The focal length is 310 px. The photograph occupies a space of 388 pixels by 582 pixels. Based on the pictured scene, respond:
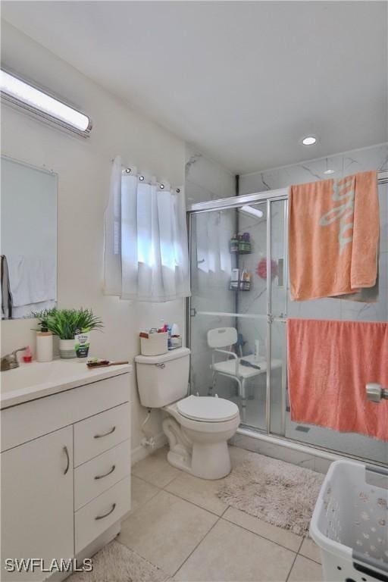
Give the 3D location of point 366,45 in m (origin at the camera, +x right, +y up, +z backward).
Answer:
(0.86, 1.23, -1.53)

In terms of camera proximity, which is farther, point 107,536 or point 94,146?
point 94,146

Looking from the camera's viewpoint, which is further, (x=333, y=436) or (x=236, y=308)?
(x=236, y=308)

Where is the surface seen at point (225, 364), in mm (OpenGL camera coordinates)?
(267, -628, -2613)

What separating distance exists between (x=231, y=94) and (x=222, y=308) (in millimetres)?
1550

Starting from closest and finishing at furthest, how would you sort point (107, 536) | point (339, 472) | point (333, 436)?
1. point (339, 472)
2. point (107, 536)
3. point (333, 436)

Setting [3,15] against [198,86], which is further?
[198,86]

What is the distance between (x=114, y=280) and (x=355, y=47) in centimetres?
177

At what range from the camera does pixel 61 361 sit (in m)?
1.49

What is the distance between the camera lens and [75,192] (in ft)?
5.65

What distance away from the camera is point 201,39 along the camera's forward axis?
1.52 meters

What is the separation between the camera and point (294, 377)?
202 cm

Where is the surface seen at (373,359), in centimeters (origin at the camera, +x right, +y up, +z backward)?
(104, -40, -179)

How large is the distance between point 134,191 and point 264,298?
1.23 meters

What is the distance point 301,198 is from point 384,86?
79 cm

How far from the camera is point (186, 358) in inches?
90.4

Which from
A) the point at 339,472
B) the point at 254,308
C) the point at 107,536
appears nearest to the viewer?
the point at 339,472

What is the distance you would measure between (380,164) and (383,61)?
110 cm

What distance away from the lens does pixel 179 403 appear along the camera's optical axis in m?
2.07

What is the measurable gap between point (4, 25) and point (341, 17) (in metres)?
1.53

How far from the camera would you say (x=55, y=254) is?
1.62 meters

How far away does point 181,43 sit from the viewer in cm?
154

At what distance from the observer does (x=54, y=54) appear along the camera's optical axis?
161 centimetres
